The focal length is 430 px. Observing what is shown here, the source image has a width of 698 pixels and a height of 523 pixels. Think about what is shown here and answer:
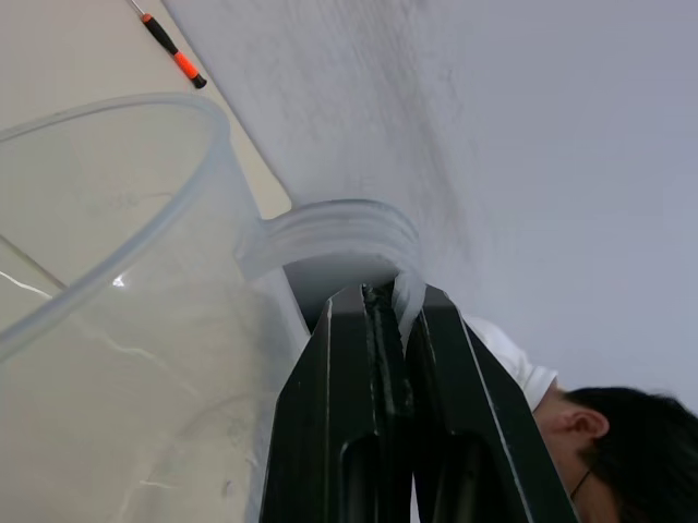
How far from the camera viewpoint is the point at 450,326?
7.1 cm

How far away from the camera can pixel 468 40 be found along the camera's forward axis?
532 millimetres

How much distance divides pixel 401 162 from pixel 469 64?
17.7 cm

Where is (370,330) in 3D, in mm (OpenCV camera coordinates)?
(3, 12, 70)

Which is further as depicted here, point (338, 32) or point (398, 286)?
point (338, 32)

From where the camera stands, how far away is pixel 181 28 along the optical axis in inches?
21.42

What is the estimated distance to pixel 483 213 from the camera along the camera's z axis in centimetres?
72.1

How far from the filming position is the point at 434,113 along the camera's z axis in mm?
614

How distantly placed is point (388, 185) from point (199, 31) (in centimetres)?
35.1

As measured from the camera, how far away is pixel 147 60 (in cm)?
43.6

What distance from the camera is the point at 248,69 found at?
0.58m

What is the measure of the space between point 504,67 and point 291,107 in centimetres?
29.5

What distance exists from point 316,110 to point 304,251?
0.59 metres

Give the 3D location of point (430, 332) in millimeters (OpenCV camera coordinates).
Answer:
(13, 12, 70)

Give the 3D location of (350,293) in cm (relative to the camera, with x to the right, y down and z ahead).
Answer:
(0.0, 0.6, 7.6)

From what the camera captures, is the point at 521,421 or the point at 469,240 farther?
the point at 469,240

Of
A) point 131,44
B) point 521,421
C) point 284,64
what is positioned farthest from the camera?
point 284,64

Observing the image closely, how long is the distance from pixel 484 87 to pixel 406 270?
1.860 feet

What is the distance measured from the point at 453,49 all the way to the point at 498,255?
1.243 ft

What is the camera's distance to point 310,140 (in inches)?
26.03

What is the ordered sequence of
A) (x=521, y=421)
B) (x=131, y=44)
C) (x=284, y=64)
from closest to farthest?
(x=521, y=421) < (x=131, y=44) < (x=284, y=64)

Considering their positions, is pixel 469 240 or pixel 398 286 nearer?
pixel 398 286

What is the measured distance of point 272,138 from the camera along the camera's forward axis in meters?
0.66
